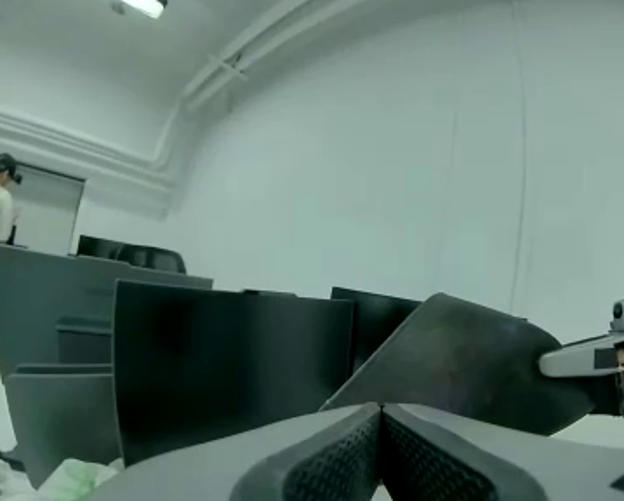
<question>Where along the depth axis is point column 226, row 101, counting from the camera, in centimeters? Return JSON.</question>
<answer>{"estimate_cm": 272.8}</answer>
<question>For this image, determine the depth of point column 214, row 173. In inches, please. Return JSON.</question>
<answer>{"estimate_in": 99.0}</answer>
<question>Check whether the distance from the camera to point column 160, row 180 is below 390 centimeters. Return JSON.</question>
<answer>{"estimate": true}</answer>
